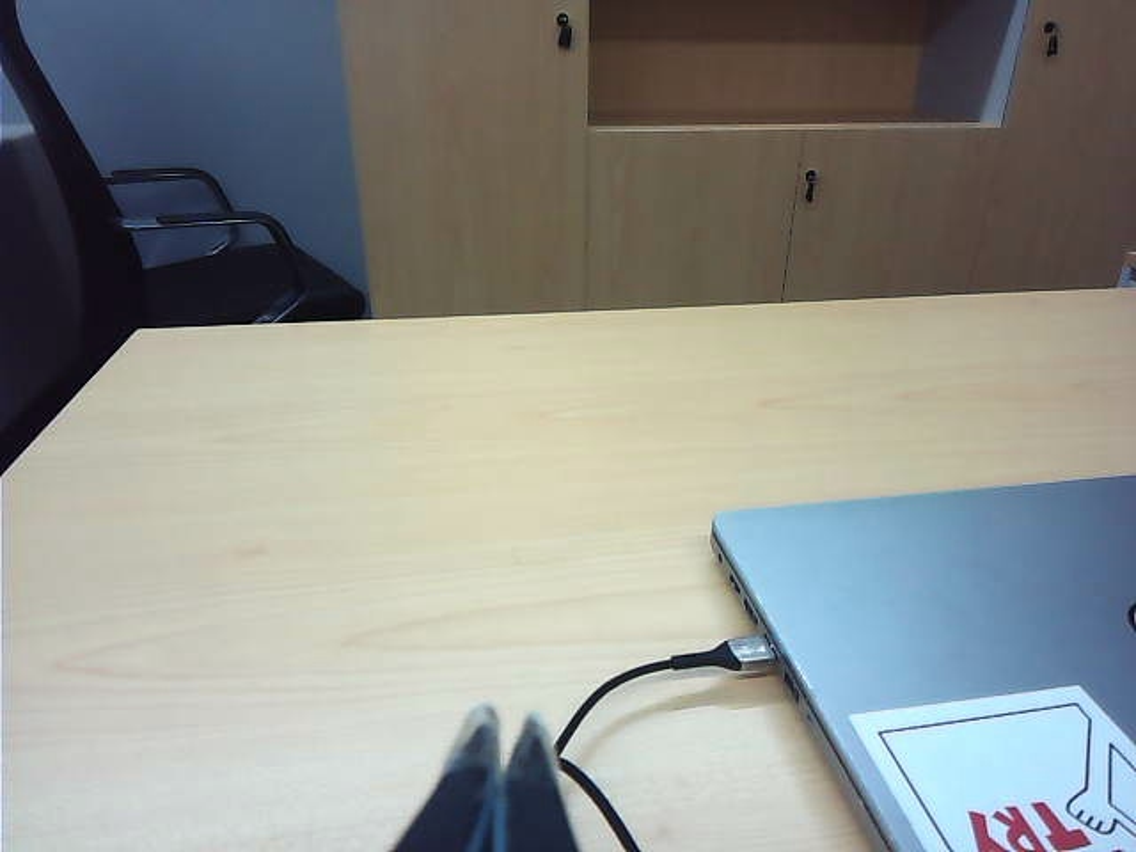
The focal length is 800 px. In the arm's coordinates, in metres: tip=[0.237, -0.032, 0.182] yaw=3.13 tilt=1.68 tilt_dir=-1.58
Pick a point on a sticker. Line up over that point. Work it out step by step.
Sticker: at (1032, 771)
Where the gripper would land: below the picture
Offset right in the picture ≈ 0.152 m
Offset up in the picture ≈ 0.129 m
Picture right, in the arm's axes = (cos(yaw), sin(yaw)) = (cos(3.13), sin(3.13)) = (-1.000, 0.012)
Picture up, in the arm's axes = (-sin(yaw), cos(yaw)) = (-0.012, -1.000)
Move = offset right * picture right + offset up * picture up = 0.152 * (-1.000, 0.012) + 0.129 * (-0.012, -1.000) = (-0.154, -0.127) m
New position = tip + move = (0.237, -0.032) + (-0.154, -0.127) = (0.083, -0.159) m
Distance to move = sqrt((-0.154)^2 + (-0.127)^2) = 0.200 m
Lined up before the move (within 0.02 m)? 0.200 >= 0.02, so no
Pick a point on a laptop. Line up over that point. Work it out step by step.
Laptop: at (952, 631)
Where the gripper would land: below the picture
Offset right in the picture ≈ 0.152 m
Offset up in the picture ≈ 0.196 m
Picture right, in the arm's axes = (cos(yaw), sin(yaw)) = (cos(3.13), sin(3.13)) = (-1.000, 0.012)
Picture up, in the arm's axes = (-sin(yaw), cos(yaw)) = (-0.012, -1.000)
Move = offset right * picture right + offset up * picture up = 0.152 * (-1.000, 0.012) + 0.196 * (-0.012, -1.000) = (-0.154, -0.194) m
New position = tip + move = (0.237, -0.032) + (-0.154, -0.194) = (0.083, -0.226) m
Distance to move = sqrt((-0.154)^2 + (-0.194)^2) = 0.248 m
Lined up before the move (within 0.02 m)? 0.248 >= 0.02, so no
